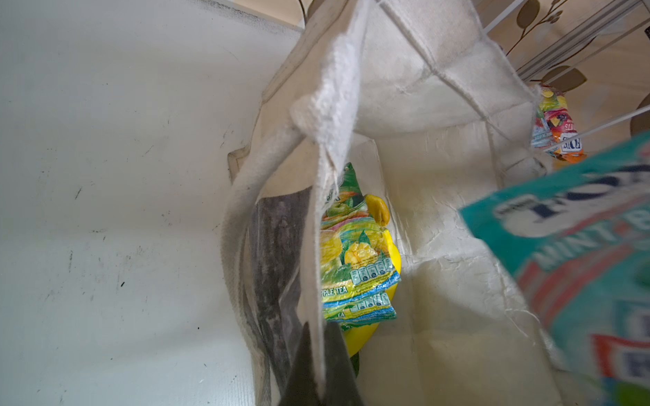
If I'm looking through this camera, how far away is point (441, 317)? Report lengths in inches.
around 10.7 in

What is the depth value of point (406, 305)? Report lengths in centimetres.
around 30.3 cm

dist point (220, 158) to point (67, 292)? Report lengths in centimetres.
around 20.8 cm

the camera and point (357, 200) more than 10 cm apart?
yes

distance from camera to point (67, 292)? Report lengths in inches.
around 8.9 in

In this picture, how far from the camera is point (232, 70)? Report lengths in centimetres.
around 38.9 cm

